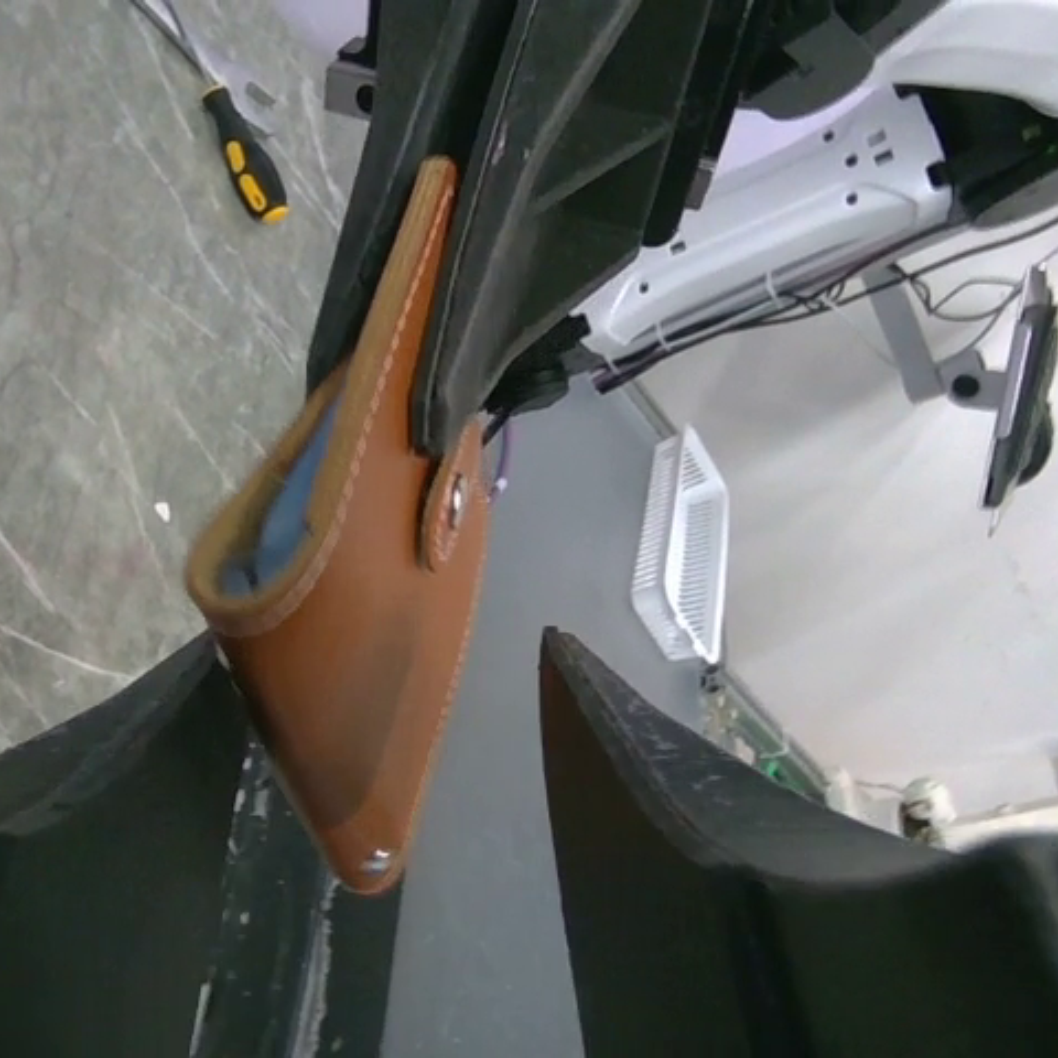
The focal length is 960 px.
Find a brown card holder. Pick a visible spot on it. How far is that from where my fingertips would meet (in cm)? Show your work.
Where the fingertips would meet: pixel (392, 647), depth ≈ 14.9 cm
Brown card holder: pixel (347, 629), depth ≈ 12.0 cm
Forward = object depth − fingertip depth = 12.0 − 14.9 = -2.9 cm
Right of the fingertips ≈ -0.5 cm
Down from the fingertips ≈ -0.6 cm
Total distance = √(forward² + right² + down²) = √((-2.9)² + (-0.5)² + (-0.6)²) = 3.0 cm
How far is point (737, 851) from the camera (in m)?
0.065
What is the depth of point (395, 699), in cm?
14.3
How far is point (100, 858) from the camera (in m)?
0.079
